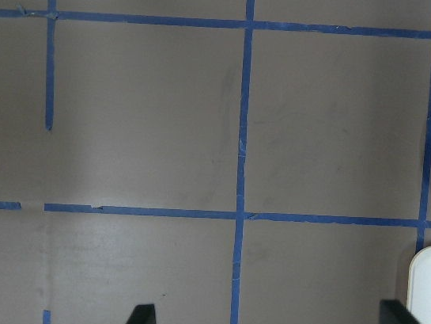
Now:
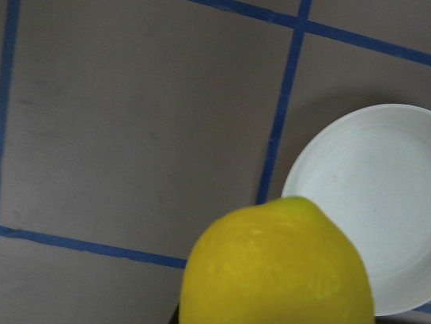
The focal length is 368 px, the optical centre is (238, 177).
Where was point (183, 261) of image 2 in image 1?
[376, 218]
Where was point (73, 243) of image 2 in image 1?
[296, 217]
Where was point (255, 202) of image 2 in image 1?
[423, 166]
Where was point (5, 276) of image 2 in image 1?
[251, 248]
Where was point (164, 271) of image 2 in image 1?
[363, 229]
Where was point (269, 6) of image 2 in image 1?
[413, 28]
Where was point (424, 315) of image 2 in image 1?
out of view
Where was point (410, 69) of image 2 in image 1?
out of view
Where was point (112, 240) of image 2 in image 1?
[323, 211]
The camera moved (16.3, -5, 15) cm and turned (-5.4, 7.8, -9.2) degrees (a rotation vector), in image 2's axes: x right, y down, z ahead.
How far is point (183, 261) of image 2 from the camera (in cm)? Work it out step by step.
Same point in image 1: (376, 218)
Lens distortion: small
Corrected for the turn = (376, 218) rotated by (5.4, -7.8, 9.2) degrees = (315, 199)
Disparity in x = 315 − 183 = 132 px
Pixels from centre = 315 − 238 = 77 px
Depth = (focal length × move right − pixels from centre × move ahead) / disparity = (368 × 16.3 − 77 × 15) / 132 = (5998.4 − 1155) / 132 = 4843.4 / 132 = 36.7 cm
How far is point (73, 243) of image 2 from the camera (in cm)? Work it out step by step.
Same point in image 1: (296, 217)
Lens distortion: small
Corrected for the turn = (296, 217) rotated by (5.4, -7.8, 9.2) degrees = (241, 187)
Disparity in x = 241 − 73 = 168 px
Pixels from centre = 241 − 238 = 3 px
Depth = (focal length × move right − pixels from centre × move ahead) / disparity = (368 × 16.3 − 3 × 15) / 168 = (5998.4 − 45) / 168 = 5953.4 / 168 = 35.4 cm
